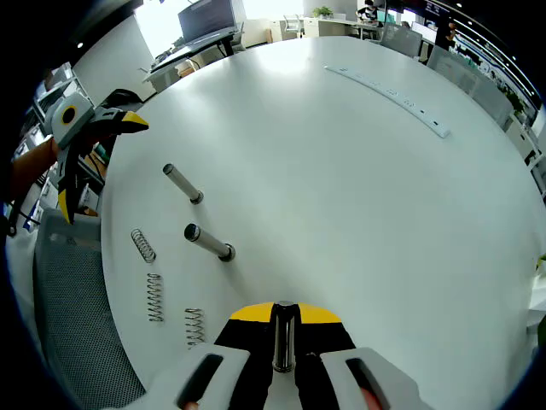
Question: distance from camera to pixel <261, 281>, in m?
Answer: Pixel <261, 281> sits about 0.143 m away.

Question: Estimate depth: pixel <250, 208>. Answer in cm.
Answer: It's 17.3 cm away.

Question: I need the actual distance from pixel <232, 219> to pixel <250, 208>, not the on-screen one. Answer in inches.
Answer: It comes to 0.8 in.

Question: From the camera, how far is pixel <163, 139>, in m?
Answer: 0.260 m.

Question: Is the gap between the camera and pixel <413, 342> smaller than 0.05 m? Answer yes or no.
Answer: no

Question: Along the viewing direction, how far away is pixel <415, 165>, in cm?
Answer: 16.9 cm from the camera.

